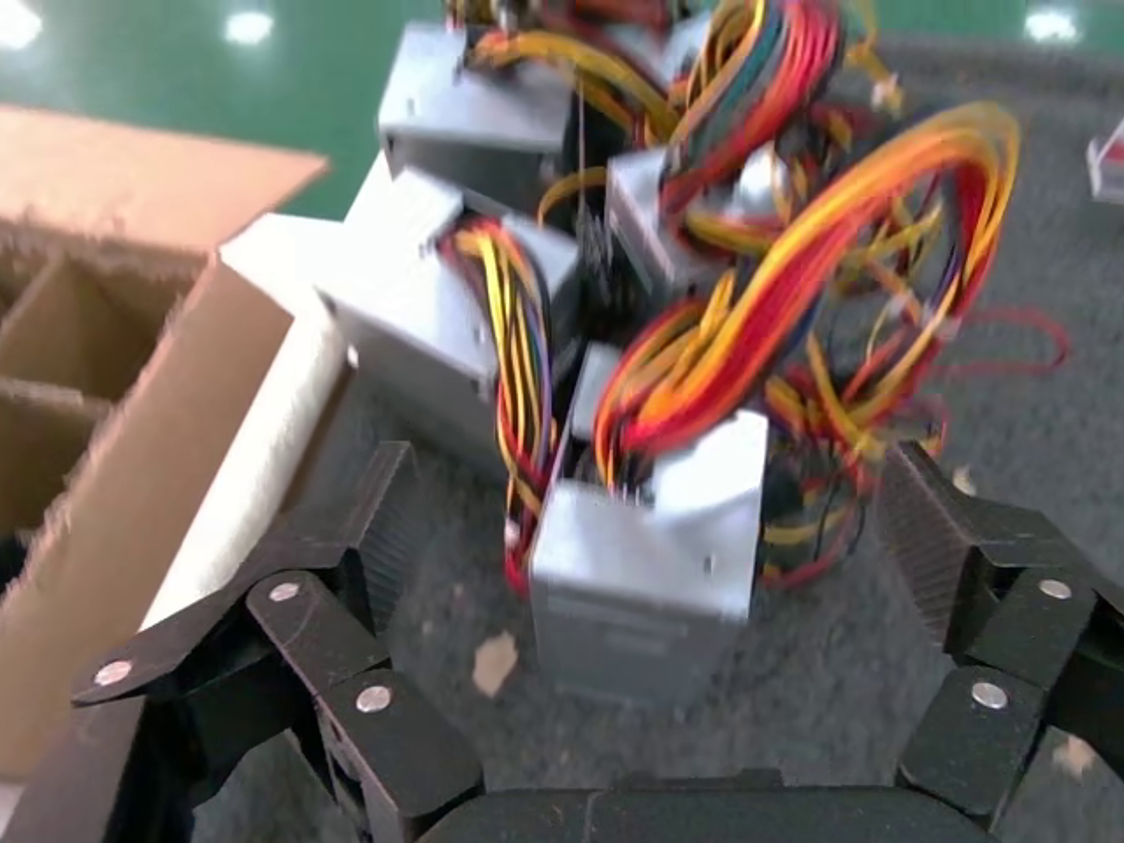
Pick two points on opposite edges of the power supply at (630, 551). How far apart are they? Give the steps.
Physical size ≈ 6.4 cm
Edges: (538, 542), (753, 563)
Size in pixels = √((753 − 538)² + (563 − 542)²) = 216 px
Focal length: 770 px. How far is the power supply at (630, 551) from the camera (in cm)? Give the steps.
Depth = focal length × physical size / size in pixels = 770 × 6.4 / 216 = 22.8 cm
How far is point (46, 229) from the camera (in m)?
0.41
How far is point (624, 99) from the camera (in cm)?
32.9
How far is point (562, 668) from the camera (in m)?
0.30
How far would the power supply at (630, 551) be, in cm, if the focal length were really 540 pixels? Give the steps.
Depth = focal length × physical size / size in pixels = 540 × 6.4 / 216 = 16.0 cm
